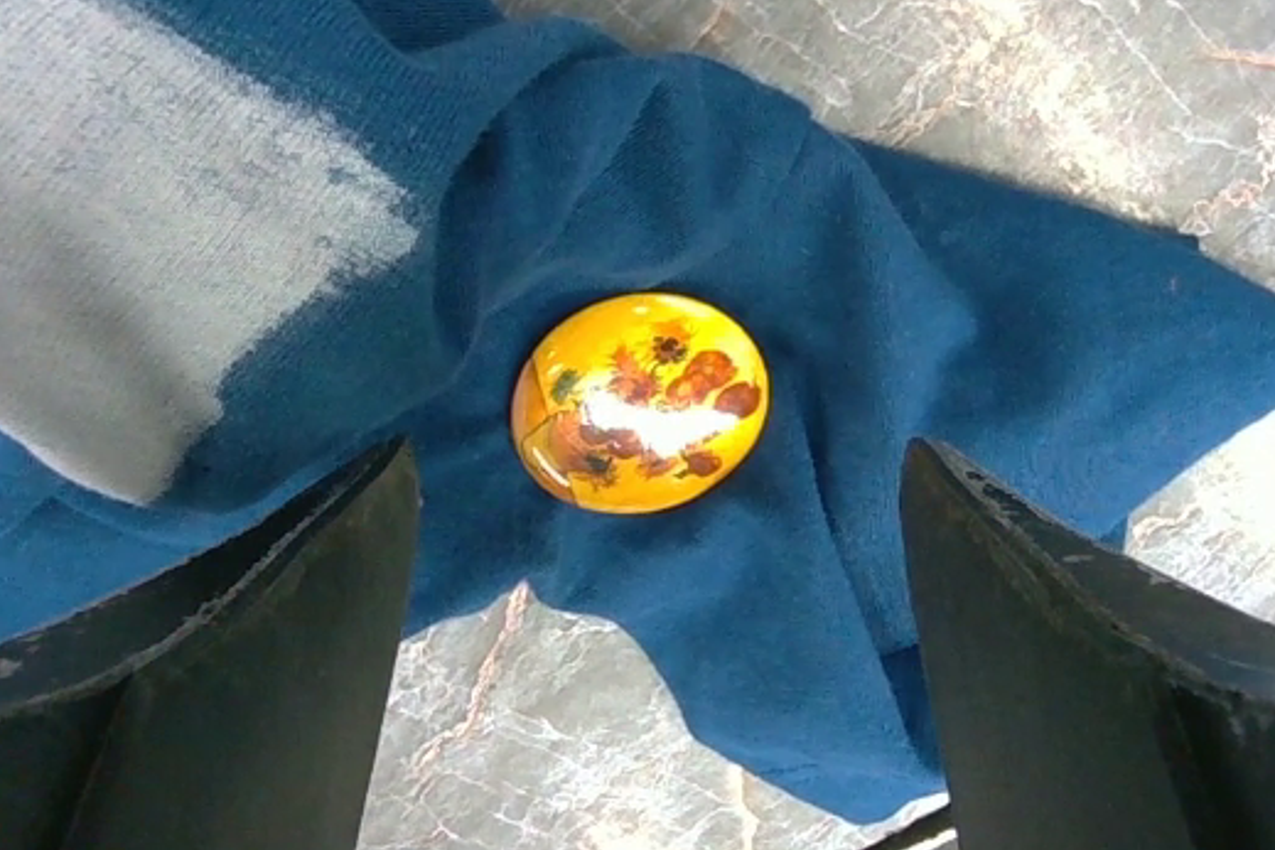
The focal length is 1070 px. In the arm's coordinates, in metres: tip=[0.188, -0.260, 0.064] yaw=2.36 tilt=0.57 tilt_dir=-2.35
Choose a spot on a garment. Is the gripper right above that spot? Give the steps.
Garment: pixel (131, 197)
Going straight down, the gripper lands at: (660, 393)
Gap right in the picture ≈ -0.044 m
Gap up in the picture ≈ 0.047 m
Picture right, in the arm's axes = (cos(yaw), sin(yaw)) = (cos(2.36), sin(2.36)) = (-0.710, 0.704)
Picture up, in the arm's axes = (-sin(yaw), cos(yaw)) = (-0.704, -0.710)
Move = gap right · picture right + gap up · picture up = -0.044 · (-0.710, 0.704) + 0.047 · (-0.704, -0.710) = (-0.002, -0.064) m
Target = tip + move = (0.188, -0.260) + (-0.002, -0.064) = (0.186, -0.324) m
Distance to move = √((-0.002)² + (-0.064)²) = 0.064 m
Lined up (within 0.02 m)? 0.064 ≥ 0.02, so no
